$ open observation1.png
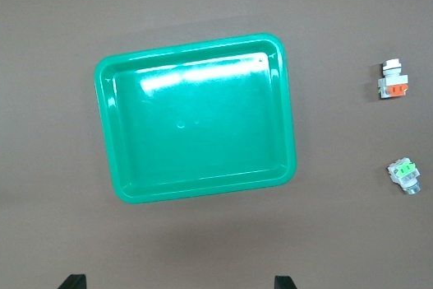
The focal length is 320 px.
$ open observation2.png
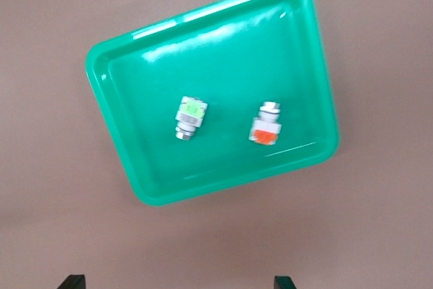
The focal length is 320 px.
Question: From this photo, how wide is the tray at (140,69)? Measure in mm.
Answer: 332 mm

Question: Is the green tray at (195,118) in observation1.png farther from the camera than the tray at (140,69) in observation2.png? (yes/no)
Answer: yes

